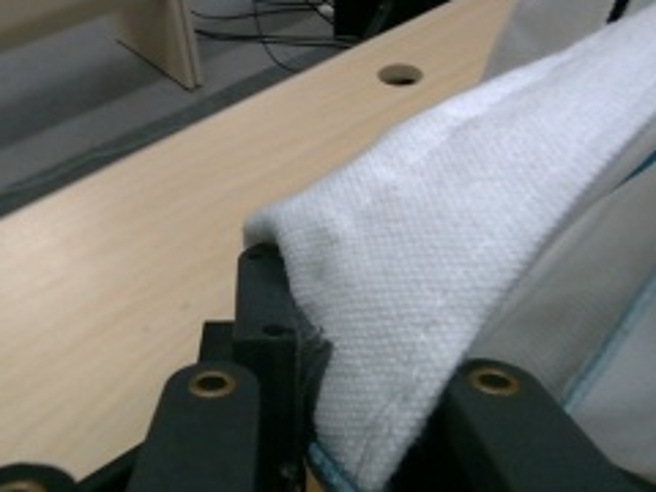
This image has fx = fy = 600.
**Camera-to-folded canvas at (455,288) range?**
Looks like 3.1 inches.

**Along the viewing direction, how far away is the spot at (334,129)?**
Roughly 24.2 inches.

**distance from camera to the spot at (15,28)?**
Looks like 55.0 inches.

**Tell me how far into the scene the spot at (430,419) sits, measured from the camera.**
3.0 inches from the camera.

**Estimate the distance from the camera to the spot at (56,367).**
Roughly 16.2 inches.

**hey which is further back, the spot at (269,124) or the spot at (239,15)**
That's the spot at (239,15).

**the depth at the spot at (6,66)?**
The spot at (6,66) sits about 79.5 inches away.

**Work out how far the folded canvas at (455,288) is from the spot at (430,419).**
I'd say 0.7 inches.

